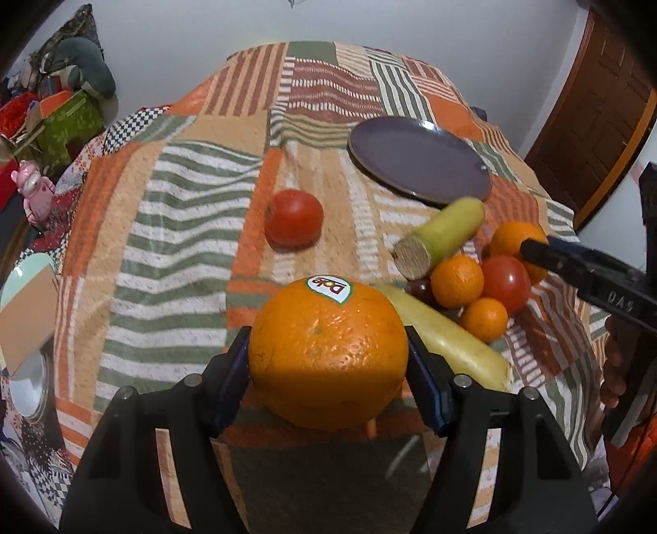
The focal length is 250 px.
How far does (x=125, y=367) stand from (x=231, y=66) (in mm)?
491

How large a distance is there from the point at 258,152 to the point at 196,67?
1.151 meters

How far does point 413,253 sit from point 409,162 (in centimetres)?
16.6

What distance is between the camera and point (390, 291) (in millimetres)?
147

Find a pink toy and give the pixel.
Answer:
(35,189)

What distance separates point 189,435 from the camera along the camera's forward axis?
0.048 meters

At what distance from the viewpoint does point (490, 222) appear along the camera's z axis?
226 millimetres

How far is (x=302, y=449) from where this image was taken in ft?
0.335

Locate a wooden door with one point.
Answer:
[595,111]

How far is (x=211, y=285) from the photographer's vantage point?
0.513 feet

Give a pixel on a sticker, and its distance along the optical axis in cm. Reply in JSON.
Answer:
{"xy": [330, 289], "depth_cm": 9.7}

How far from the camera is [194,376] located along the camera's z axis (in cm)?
7.3

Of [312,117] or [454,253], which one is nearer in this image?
[454,253]

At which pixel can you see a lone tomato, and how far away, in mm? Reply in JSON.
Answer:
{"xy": [293, 218], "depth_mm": 177}

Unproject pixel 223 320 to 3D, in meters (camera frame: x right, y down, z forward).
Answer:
(-0.065, 0.034, 0.143)

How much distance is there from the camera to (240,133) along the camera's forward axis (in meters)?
0.294

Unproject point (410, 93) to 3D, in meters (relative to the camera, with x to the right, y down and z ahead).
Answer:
(0.170, -0.358, 0.418)

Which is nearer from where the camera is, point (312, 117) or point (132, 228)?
point (132, 228)

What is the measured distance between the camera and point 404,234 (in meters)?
0.207

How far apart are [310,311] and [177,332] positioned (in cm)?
11.3

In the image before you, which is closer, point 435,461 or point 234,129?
point 435,461
